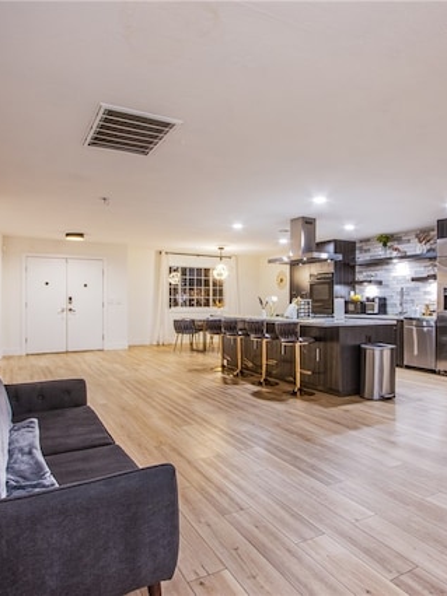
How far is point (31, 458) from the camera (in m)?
1.877
